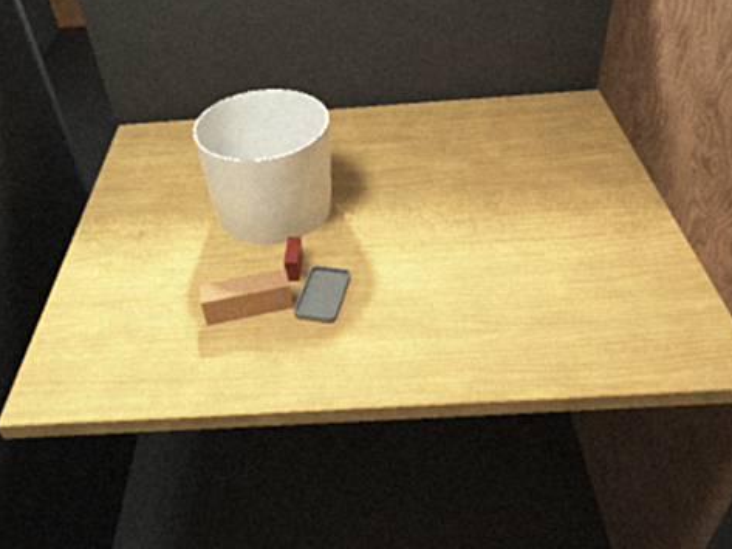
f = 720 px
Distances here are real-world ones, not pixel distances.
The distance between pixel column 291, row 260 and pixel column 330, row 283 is 0.070 meters.
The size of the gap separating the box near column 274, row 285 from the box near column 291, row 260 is 0.021 meters.
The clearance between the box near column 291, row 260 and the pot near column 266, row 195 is 0.031 meters.
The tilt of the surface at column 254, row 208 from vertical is 3°.
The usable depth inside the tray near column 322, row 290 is 0.008 meters.
